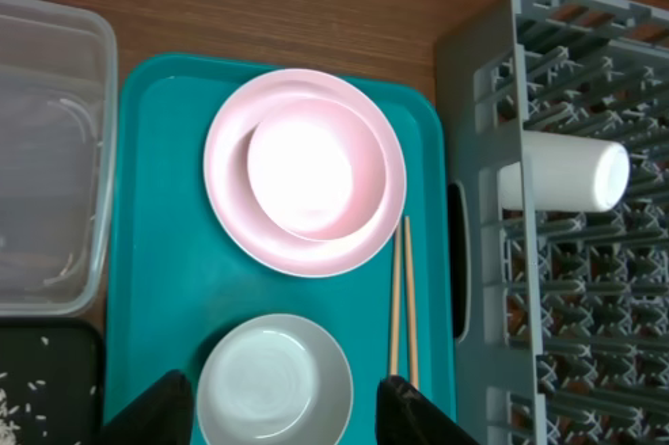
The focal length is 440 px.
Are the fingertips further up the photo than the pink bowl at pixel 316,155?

No.

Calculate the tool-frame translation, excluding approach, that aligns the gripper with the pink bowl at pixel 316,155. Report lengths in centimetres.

Aligning the claw with the pink bowl at pixel 316,155 in the end effector's frame takes 2.8 cm to the right and 3.7 cm down.

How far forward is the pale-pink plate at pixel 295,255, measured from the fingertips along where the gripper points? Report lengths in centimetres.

Along the tool axis, the pale-pink plate at pixel 295,255 sits beyond the tool tip by 26.3 cm.

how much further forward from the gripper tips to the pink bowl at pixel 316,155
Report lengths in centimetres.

The approach-axis offset between the TCP and the pink bowl at pixel 316,155 is 32.2 cm.

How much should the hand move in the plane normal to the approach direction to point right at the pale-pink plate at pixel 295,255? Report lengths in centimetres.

The alignment correction needed for the pale-pink plate at pixel 295,255 in the end effector's frame is 0.8 cm to the right and 10.9 cm down.

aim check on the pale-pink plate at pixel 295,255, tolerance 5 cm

No.

